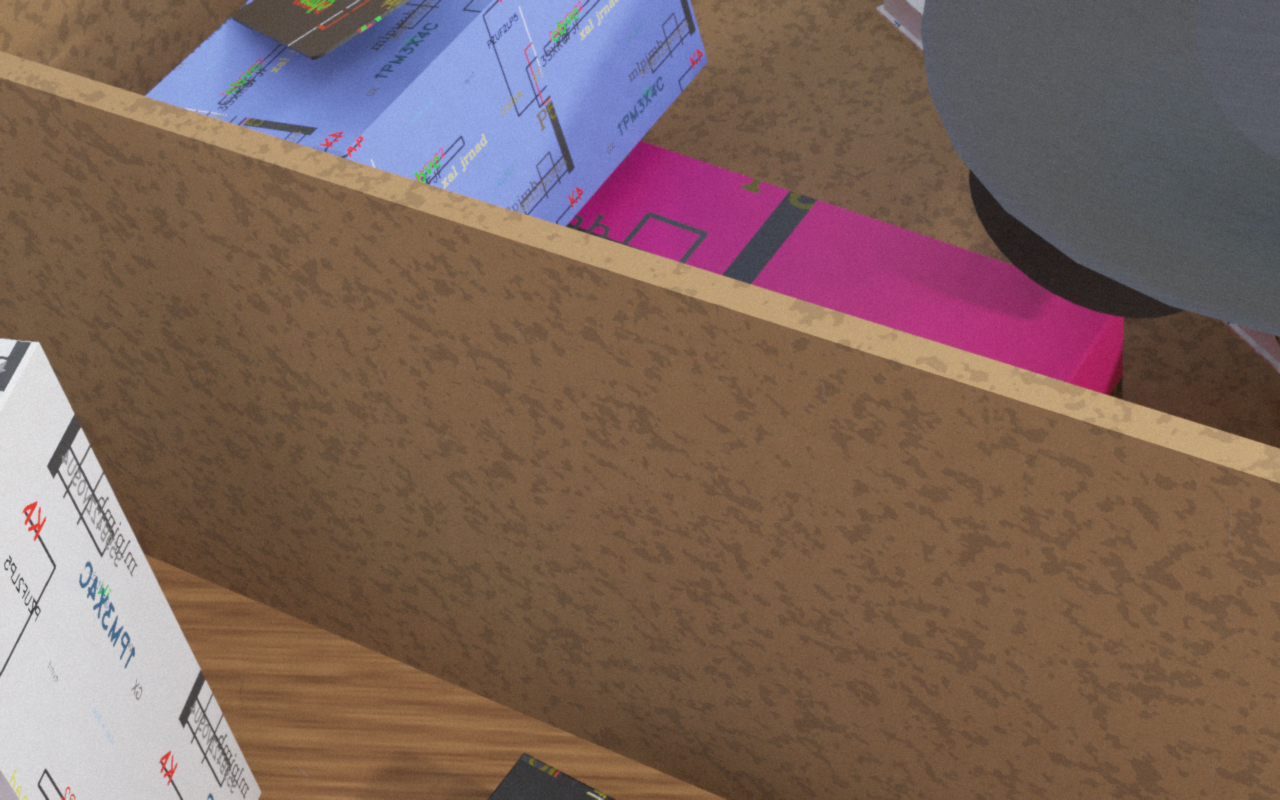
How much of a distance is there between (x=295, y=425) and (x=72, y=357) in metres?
0.067

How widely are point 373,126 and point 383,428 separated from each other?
0.240 ft

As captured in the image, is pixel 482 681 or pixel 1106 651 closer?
pixel 1106 651

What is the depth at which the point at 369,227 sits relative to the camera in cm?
42.6

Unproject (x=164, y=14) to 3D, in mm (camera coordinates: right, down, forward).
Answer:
(-130, -106, 634)

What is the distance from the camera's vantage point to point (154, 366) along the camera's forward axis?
0.514 meters

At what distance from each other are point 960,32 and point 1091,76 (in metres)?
0.029

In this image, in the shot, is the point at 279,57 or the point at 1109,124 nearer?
the point at 1109,124

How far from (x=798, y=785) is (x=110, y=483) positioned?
0.192 m

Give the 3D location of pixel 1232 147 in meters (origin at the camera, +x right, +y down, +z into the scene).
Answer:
(0.116, -0.049, 0.454)

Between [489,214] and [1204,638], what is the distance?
143mm

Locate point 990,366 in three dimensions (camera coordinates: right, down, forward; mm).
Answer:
(56, -5, 370)

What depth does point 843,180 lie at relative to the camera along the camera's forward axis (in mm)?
645

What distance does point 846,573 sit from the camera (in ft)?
1.400

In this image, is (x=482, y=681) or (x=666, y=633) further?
(x=482, y=681)

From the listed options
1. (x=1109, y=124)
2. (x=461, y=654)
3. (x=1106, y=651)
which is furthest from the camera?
(x=461, y=654)

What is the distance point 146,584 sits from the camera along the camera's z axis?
0.475m

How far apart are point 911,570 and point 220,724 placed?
179 mm

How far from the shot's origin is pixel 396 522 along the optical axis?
0.507 m

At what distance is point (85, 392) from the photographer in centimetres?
54.3

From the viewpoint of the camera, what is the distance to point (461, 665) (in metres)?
0.544

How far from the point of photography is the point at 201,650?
0.572 metres

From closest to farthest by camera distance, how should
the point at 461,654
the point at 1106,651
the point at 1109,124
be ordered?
the point at 1106,651
the point at 1109,124
the point at 461,654
